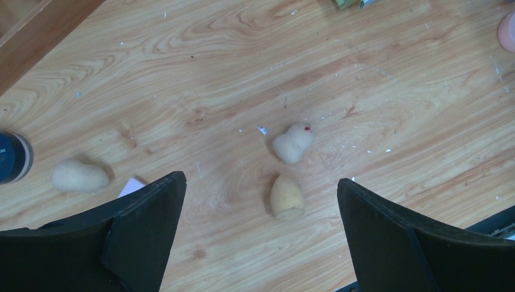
The gap between the jaw tips and the dark round compact is about 311mm.
From the hand's current position, the waisted sponge at (292, 143) is to the right.
The straight-line distance between the gripper tips and the egg-shaped sponge at (286, 196) is 155mm.
